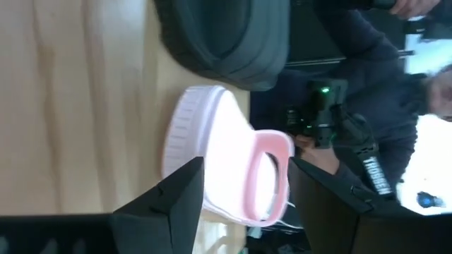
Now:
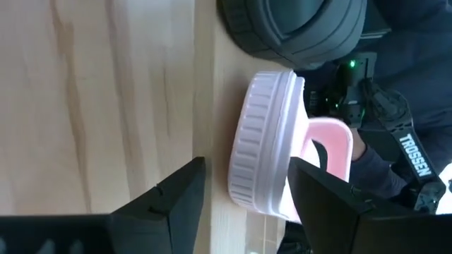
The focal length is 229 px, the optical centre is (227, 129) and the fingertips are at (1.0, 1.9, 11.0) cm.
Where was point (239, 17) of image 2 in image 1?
[173, 41]
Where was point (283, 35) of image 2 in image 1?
[215, 57]
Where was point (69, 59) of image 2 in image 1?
[48, 79]
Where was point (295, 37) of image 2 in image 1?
[224, 59]
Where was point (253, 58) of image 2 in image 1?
[200, 77]
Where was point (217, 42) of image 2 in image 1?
[160, 63]
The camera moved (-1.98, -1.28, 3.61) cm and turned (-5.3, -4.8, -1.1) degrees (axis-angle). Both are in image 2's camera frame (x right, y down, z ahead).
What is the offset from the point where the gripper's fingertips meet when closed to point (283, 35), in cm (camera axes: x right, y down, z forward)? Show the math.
Same point in image 1: (215, 57)
Lens distortion: small
Without the rotation = (215, 57) rotated by (5.3, 4.8, 1.1) degrees = (236, 33)
Shift in x = 236 - 283 = -47 px
Pixels from centre = 236 - 227 = 9 px
Depth = (focal length · move right - pixels from centre · move ahead) / shift = (229 · (-1.98) - 9 · 3.61) / (-47) = (-453.42 - 32.49) / (-47) = -485.91 / (-47) = 10.3 cm
Right of the camera = (x - centre x) · depth / focal length = (283 - 227) · 10.3 / 229 = 2.5 cm
Down from the camera = (y - centre y) · depth / focal length = (35 - 129) · 10.3 / 229 = -4.2 cm
From the fingertips = (right, down, depth) - fingertips = (2.5, -4.2, 10.3) - (1.0, 1.9, 11.0) = (1.5, -6.1, -0.7) cm
Would closing now pinch that exact spot? no
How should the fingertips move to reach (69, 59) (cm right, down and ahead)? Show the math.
Same point in image 1: (48, 79)
Lens distortion: small
Without the rotation = (48, 79) rotated by (5.3, 4.8, 1.1) degrees = (74, 57)
Shift in x = 74 - 69 = 5 px, too small to triangulate
Estimated depth ≈ 19.0 cm
Right of the camera ≈ -13.3 cm
Down from the camera ≈ -5.8 cm
From the fingertips = (right, down, depth) - fingertips = (-13.3, -5.8, 19.0) - (1.0, 1.9, 11.0) = (-14.3, -7.7, 8.0) cm
Would closing now pinch that exact spot? no
